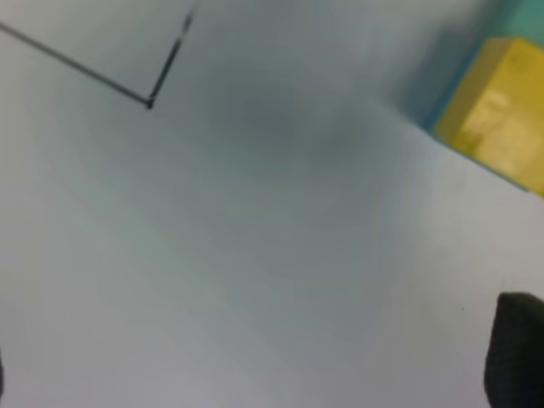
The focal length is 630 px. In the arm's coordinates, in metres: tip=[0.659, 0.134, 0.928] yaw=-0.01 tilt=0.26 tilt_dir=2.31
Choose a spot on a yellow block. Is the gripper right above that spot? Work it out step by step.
Yellow block: pixel (501, 119)
Going straight down, the gripper lands at: (307, 144)
Error right in the picture ≈ 0.067 m
Error up in the picture ≈ 0.024 m
Picture right, in the arm's axes = (cos(yaw), sin(yaw)) = (cos(-0.01), sin(-0.01)) = (1.000, -0.010)
Picture up, in the arm's axes = (-sin(yaw), cos(yaw)) = (0.010, 1.000)
Move = error right · picture right + error up · picture up = 0.067 · (1.000, -0.010) + 0.024 · (0.010, 1.000) = (0.067, 0.023) m
New position = tip + move = (0.659, 0.134) + (0.067, 0.023) = (0.726, 0.157) m
Distance to move = √(0.067² + 0.023²) = 0.071 m
Lined up (within 0.02 m)? 0.071 ≥ 0.02, so no
